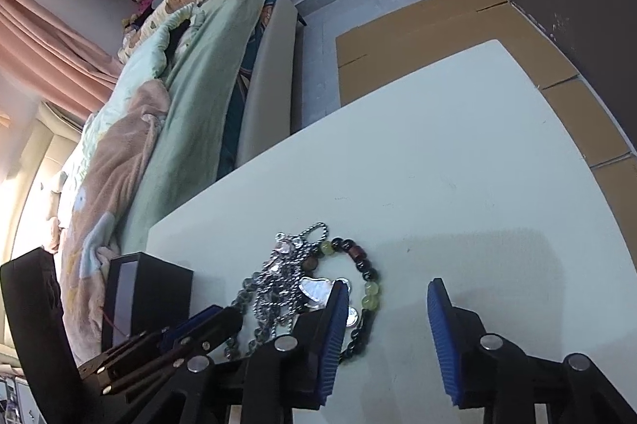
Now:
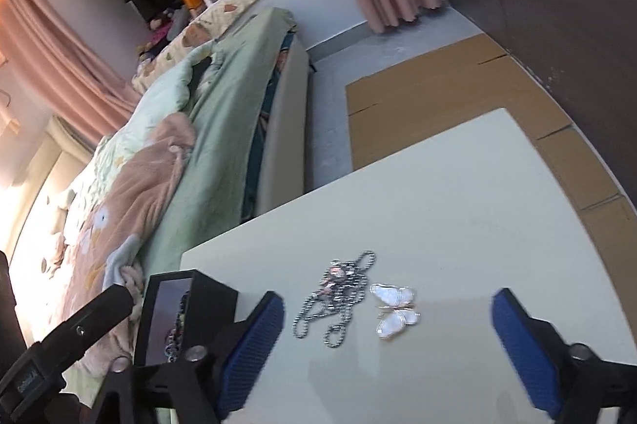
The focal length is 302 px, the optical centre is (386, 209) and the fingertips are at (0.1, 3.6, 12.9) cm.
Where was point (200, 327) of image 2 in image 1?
[148, 316]
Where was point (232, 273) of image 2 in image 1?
[189, 249]
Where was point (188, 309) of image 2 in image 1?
[134, 296]
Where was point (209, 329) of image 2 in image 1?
[159, 317]
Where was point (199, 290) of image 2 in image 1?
[146, 275]
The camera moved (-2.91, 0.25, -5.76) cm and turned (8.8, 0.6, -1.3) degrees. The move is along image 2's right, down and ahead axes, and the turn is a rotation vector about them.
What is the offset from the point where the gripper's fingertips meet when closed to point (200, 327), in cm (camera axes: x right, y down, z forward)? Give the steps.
Same point in image 1: (148, 316)
Lens distortion: too large to triangulate
Depth by eye ≈ 21.7 cm
Right of the camera ≈ -16.6 cm
Down from the camera ≈ 10.6 cm
From the fingertips = (right, down, depth) − fingertips = (-16.6, 10.6, 21.7) − (0.1, 3.6, 12.9) = (-16.7, 7.0, 8.8) cm
If I closed now, would that point be between the fingertips? no
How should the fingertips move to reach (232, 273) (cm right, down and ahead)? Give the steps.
Same point in image 1: (189, 249)
Lens distortion: too large to triangulate
Depth by eye ≈ 29.5 cm
Right of the camera ≈ -16.9 cm
Down from the camera ≈ 7.0 cm
From the fingertips = (right, down, depth) − fingertips = (-16.9, 7.0, 29.5) − (0.1, 3.6, 12.9) = (-17.0, 3.4, 16.6) cm
If I closed now, would that point be between the fingertips? no
